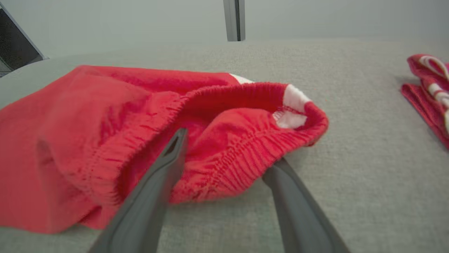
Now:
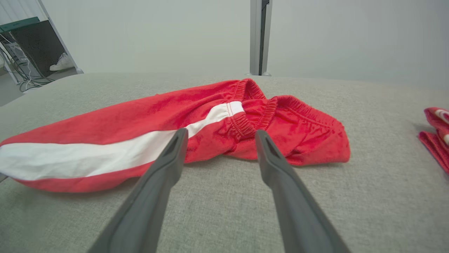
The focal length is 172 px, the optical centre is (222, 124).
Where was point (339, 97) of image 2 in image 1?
[315, 55]
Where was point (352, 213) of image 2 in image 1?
[319, 184]
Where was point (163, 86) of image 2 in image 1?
[122, 62]
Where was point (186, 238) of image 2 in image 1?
hidden
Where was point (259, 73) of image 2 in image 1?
[238, 42]
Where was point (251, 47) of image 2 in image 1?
[225, 12]
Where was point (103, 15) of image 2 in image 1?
out of view
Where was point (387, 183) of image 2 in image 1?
[362, 146]
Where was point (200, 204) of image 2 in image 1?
hidden
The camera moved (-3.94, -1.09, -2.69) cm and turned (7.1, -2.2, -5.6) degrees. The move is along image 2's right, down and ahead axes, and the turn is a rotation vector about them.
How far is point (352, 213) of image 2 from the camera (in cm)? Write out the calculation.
In image 1: (319, 184)
Lens distortion: too large to triangulate
Depth by eye ≈ 13.5 cm
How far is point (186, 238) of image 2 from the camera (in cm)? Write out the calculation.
In image 1: hidden, so can't triangulate
Depth by eye ≈ 13.3 cm
